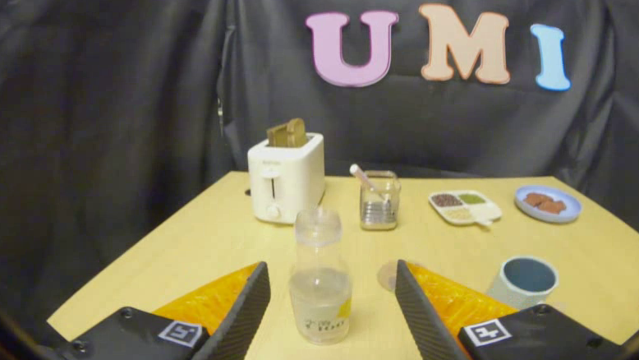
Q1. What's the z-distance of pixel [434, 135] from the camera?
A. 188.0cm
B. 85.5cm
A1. B

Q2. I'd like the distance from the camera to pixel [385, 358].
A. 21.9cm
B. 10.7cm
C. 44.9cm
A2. A

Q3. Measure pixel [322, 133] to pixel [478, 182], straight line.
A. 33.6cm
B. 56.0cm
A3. B

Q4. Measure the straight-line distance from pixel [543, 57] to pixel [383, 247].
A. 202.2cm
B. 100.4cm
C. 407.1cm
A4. B

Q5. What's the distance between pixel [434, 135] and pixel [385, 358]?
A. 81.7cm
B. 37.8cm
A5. A

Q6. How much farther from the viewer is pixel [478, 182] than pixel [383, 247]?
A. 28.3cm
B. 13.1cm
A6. A

